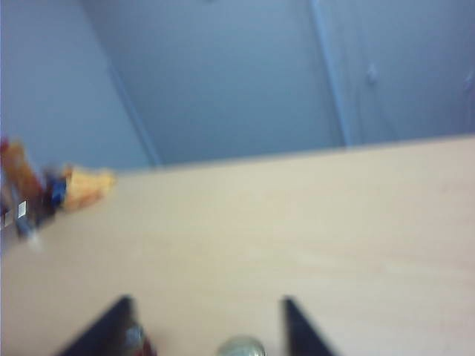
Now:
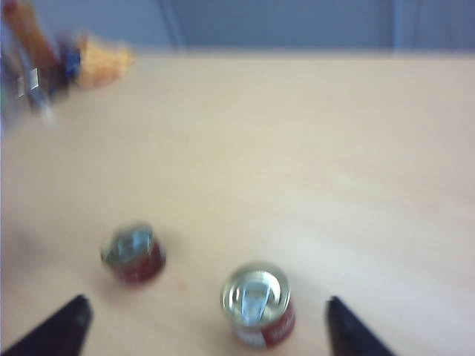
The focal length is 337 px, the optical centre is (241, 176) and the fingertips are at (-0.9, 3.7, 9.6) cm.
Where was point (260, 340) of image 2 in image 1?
out of view
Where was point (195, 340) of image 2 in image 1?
out of view
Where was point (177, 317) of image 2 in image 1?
out of view
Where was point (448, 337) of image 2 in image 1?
out of view
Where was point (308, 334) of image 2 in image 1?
out of view
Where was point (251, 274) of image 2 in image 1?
[233, 350]
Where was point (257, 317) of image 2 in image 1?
out of view
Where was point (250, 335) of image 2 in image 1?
out of view
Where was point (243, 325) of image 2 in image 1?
out of view
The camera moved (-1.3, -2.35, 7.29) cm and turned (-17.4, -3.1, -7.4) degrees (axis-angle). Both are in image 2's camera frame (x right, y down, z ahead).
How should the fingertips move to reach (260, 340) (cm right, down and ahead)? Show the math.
Match in image 1: out of view, so can't triangulate
Estimated depth ≈ 26.0 cm
Right of the camera ≈ 1.4 cm
Down from the camera ≈ 12.5 cm
From the fingertips = (right, down, depth) - fingertips = (1.4, 12.5, 26.0) - (-0.9, 3.7, 9.6) = (2.3, 8.8, 16.4) cm
Would closing now pinch that exact spot? no
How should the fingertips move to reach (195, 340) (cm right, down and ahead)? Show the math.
Match in image 1: out of view, so can't triangulate
Estimated depth ≈ 28.5 cm
Right of the camera ≈ -3.9 cm
Down from the camera ≈ 13.7 cm
From the fingertips = (right, down, depth) - fingertips = (-3.9, 13.7, 28.5) - (-0.9, 3.7, 9.6) = (-3.0, 10.0, 18.9) cm
Would closing now pinch that exact spot? no
